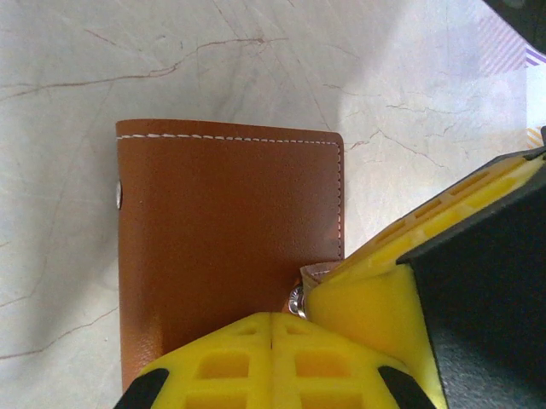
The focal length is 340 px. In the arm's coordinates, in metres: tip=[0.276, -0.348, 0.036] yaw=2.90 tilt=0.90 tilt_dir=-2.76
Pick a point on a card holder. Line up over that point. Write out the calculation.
Card holder: pixel (231, 239)
Spot straight below the gripper: (271, 332)
Error right in the picture ≈ -0.013 m
Error up in the picture ≈ 0.027 m
Picture right, in the arm's axes = (cos(yaw), sin(yaw)) = (cos(2.90), sin(2.90)) = (-0.971, 0.239)
Picture up, in the arm's axes = (-sin(yaw), cos(yaw)) = (-0.239, -0.971)
Move = error right * picture right + error up * picture up = -0.013 * (-0.971, 0.239) + 0.027 * (-0.239, -0.971) = (0.006, -0.029) m
New position = tip + move = (0.276, -0.348) + (0.006, -0.029) = (0.282, -0.377) m
Distance to move = sqrt(0.006^2 + (-0.029)^2) = 0.030 m
Already lined up (within 0.02 m)? 0.030 >= 0.02, so no
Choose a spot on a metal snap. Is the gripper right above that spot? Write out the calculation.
Metal snap: pixel (296, 300)
Spot straight below the gripper: (271, 332)
Error right in the picture ≈ 0.011 m
Error up in the picture ≈ 0.007 m
Picture right, in the arm's axes = (cos(yaw), sin(yaw)) = (cos(2.90), sin(2.90)) = (-0.971, 0.239)
Picture up, in the arm's axes = (-sin(yaw), cos(yaw)) = (-0.239, -0.971)
Move = error right * picture right + error up * picture up = 0.011 * (-0.971, 0.239) + 0.007 * (-0.239, -0.971) = (-0.012, -0.004) m
New position = tip + move = (0.276, -0.348) + (-0.012, -0.004) = (0.264, -0.352) m
Distance to move = sqrt((-0.012)^2 + (-0.004)^2) = 0.013 m
Lined up (within 0.02 m)? 0.013 < 0.02, so yes
